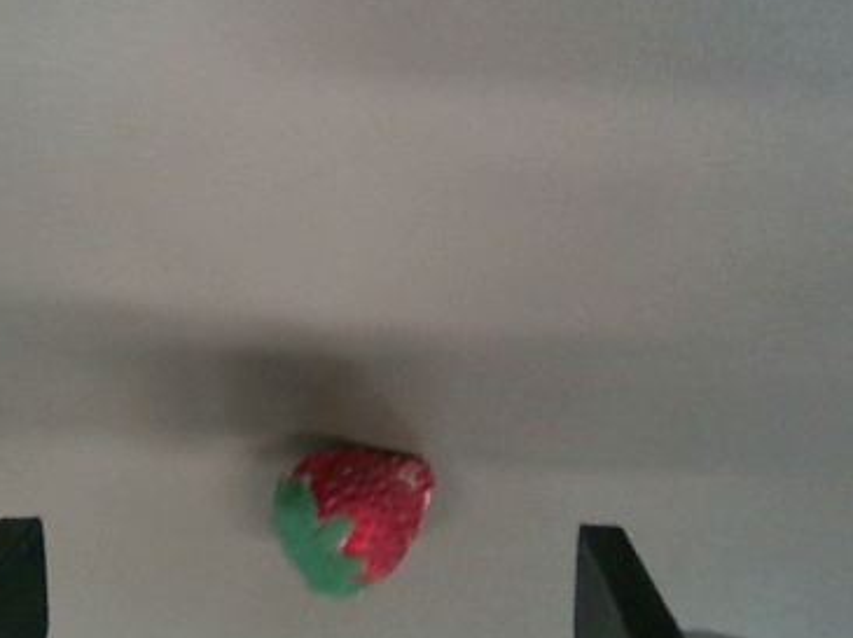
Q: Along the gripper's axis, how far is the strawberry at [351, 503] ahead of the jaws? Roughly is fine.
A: Estimated 1 inch.
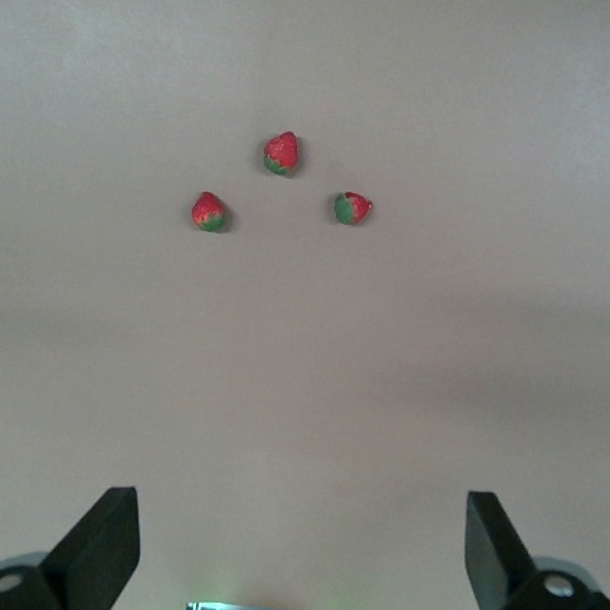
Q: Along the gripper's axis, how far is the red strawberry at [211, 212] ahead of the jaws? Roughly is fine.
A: Estimated 15 inches.
